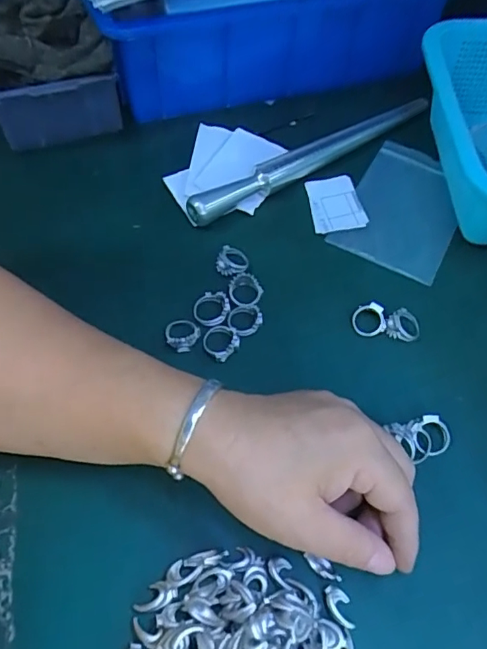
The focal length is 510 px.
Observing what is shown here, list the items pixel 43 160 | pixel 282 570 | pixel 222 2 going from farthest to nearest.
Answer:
pixel 43 160 > pixel 222 2 > pixel 282 570

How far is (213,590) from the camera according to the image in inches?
9.75

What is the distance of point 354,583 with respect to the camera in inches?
9.98

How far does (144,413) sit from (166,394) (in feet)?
0.04

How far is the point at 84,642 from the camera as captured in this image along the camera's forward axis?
23.7 cm

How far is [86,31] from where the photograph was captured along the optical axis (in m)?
0.38

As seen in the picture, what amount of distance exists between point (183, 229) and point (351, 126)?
0.16 m

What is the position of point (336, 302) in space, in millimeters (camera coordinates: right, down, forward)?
(62, -15, 337)

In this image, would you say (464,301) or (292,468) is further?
(464,301)

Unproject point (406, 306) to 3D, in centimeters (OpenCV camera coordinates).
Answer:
(10.7, -1.2, 33.4)

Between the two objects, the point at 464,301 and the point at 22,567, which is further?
the point at 464,301

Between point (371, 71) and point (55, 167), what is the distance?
27.1cm

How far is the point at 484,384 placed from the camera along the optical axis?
0.32m

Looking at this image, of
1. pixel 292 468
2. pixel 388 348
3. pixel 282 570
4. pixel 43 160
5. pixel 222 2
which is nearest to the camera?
pixel 292 468

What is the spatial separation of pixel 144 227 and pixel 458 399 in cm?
24.5

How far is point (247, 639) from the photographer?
0.742 feet

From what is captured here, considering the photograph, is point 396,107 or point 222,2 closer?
point 222,2

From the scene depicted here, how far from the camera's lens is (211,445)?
22.6cm

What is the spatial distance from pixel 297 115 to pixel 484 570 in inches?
13.85

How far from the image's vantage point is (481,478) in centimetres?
28.8

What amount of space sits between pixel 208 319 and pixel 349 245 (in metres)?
0.11

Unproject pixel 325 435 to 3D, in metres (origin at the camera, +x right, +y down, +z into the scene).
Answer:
(0.036, 0.049, 0.225)

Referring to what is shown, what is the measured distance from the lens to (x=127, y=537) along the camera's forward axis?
260 mm
